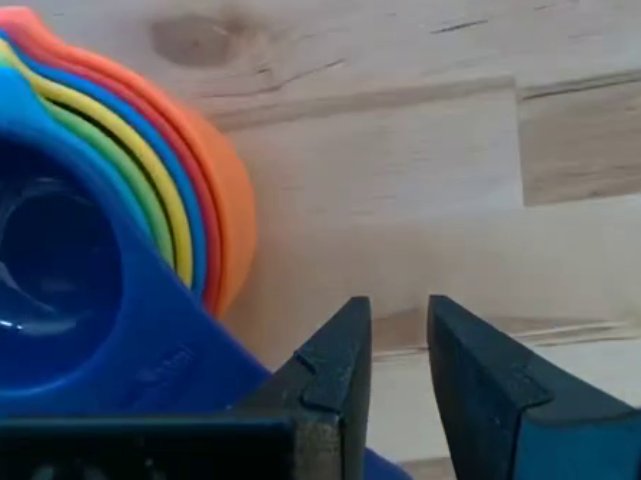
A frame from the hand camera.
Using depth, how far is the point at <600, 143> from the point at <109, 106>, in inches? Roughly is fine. Straight line: 6 in.
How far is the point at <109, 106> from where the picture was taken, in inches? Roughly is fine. Depth: 4 in.
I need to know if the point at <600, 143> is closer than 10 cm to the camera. No.
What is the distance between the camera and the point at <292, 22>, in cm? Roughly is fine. Maybe 15 cm.
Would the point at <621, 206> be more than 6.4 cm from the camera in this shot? Yes.
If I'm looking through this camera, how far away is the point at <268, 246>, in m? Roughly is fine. 0.16 m or so.
